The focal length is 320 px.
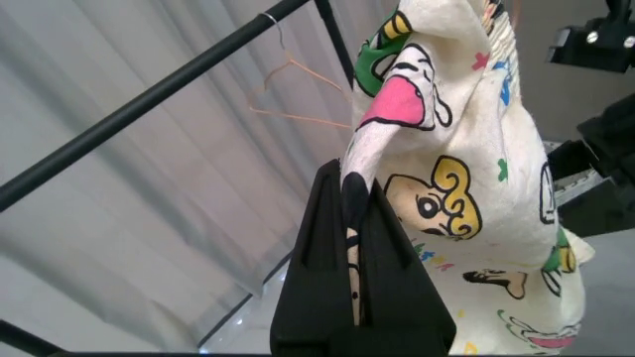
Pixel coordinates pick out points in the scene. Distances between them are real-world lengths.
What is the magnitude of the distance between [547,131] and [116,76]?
173.7 centimetres

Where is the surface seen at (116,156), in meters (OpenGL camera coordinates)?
(-0.544, 0.072, -0.884)

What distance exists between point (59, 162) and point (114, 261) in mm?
712

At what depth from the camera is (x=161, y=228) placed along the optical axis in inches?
41.03

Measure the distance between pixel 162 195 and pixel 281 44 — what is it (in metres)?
0.608

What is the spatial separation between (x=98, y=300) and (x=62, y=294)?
10.2 cm

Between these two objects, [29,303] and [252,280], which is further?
[252,280]

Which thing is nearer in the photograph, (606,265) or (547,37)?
(606,265)

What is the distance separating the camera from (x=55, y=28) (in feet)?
2.388

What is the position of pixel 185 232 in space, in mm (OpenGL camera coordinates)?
(-442, -172, -1102)

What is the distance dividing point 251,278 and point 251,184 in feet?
1.365

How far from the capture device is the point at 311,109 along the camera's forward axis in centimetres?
121.5

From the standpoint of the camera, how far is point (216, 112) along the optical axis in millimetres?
1027

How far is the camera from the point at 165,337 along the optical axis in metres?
1.170

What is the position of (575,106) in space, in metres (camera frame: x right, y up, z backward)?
(1.110, 0.324, -1.366)

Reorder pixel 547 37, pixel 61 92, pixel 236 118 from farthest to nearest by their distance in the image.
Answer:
pixel 547 37, pixel 236 118, pixel 61 92

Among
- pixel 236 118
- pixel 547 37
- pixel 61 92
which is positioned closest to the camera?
pixel 61 92

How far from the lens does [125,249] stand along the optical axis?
985 millimetres

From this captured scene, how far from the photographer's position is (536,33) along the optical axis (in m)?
1.312

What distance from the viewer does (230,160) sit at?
1.122 metres

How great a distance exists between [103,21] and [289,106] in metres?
0.583

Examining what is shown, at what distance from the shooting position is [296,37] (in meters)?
1.090

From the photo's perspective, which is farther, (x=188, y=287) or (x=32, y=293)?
(x=188, y=287)
